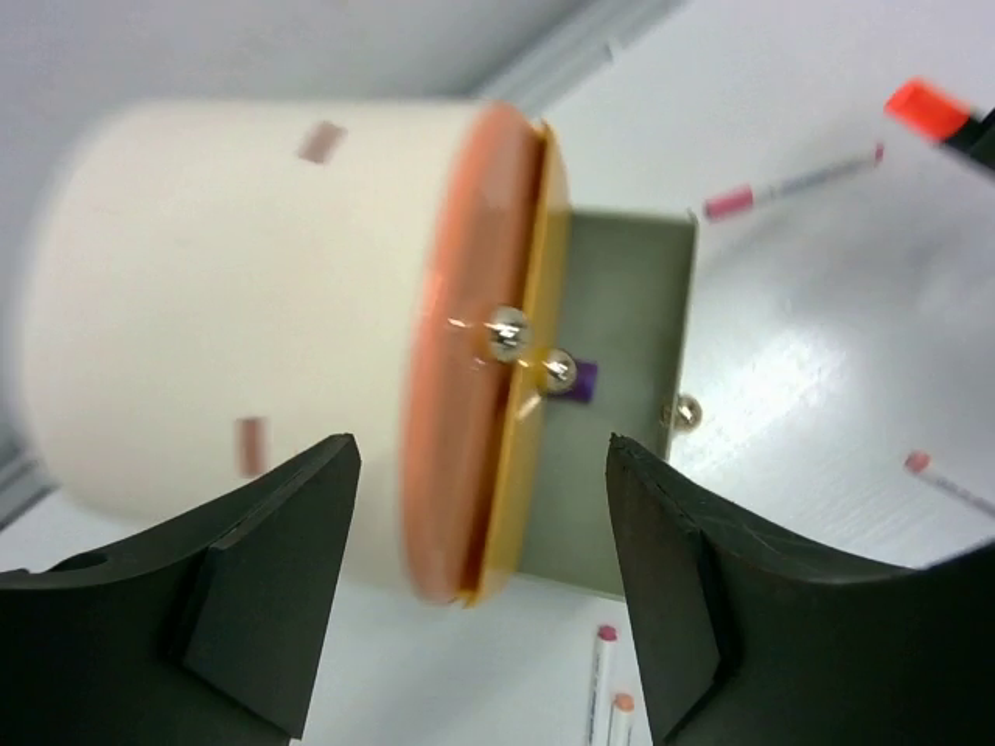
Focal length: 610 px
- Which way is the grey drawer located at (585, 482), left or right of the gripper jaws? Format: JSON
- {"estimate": "right"}
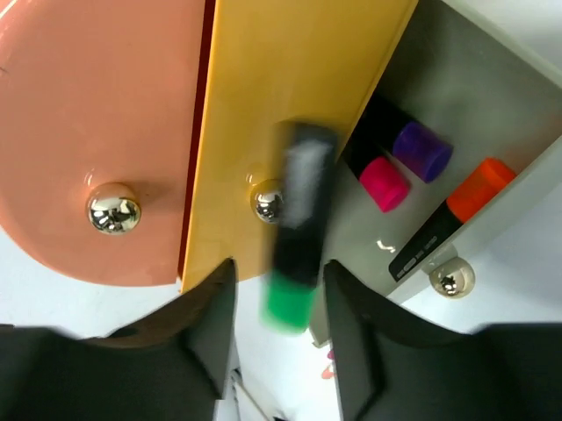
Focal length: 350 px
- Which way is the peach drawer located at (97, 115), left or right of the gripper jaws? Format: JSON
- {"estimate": "left"}
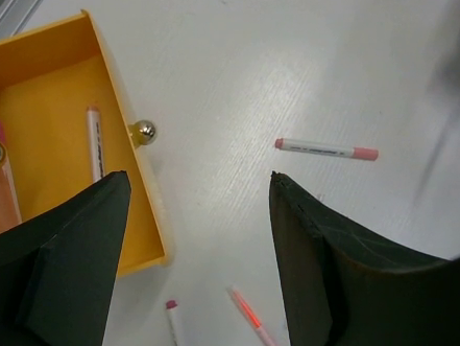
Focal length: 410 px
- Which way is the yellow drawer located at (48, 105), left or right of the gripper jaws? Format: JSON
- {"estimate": "left"}
